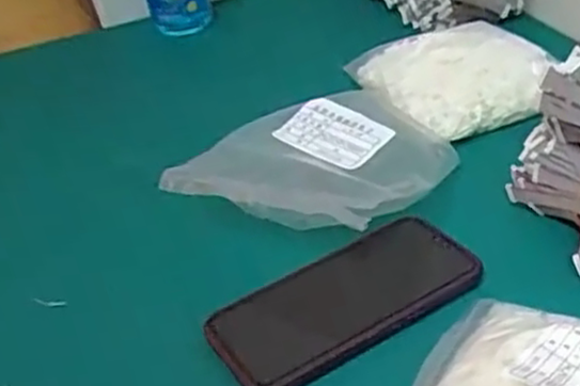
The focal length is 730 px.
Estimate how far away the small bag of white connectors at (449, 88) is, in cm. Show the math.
Endpoints: (346, 70), (552, 59)
Real size ≈ 17.1 cm
Size in the image = sqrt((552 - 346)^2 + (70 - 59)^2) = 206 px
Distance from the camera = focal length * real size / size in the image = 730 * 17.1 / 206 = 60.6 cm
